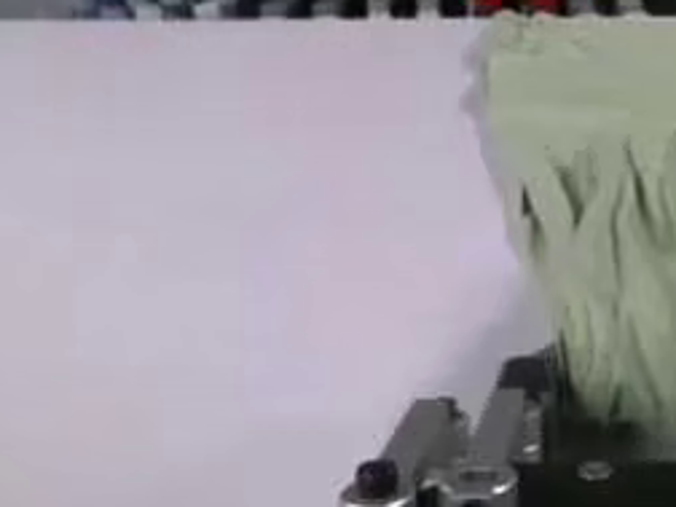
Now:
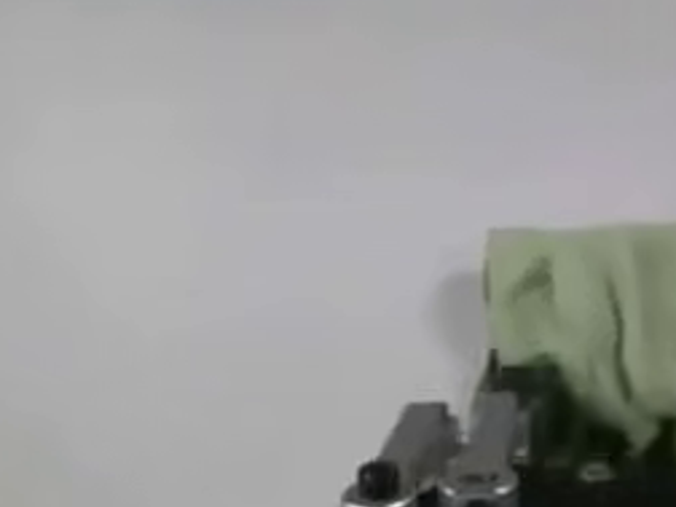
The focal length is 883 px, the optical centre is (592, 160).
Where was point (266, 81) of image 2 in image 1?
[187, 138]
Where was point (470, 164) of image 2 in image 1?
[456, 245]
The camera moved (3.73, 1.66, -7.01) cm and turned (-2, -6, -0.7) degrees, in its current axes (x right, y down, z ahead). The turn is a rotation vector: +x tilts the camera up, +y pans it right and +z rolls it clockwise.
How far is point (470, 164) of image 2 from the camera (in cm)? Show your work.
In image 1: (456, 245)
Lens distortion: small
Without the rotation = (456, 245) rotated by (2, 6, 0.7) degrees = (549, 212)
Shift in x = 549 - 470 = 79 px
Pixels from centre = 549 - 592 = -43 px
Depth = (focal length * move right - pixels from centre * move ahead) / shift = (883 * 3.73 - (-43) * (-7.01)) / 79 = (3293.59 - 301.43) / 79 = 2992.16 / 79 = 37.9 cm
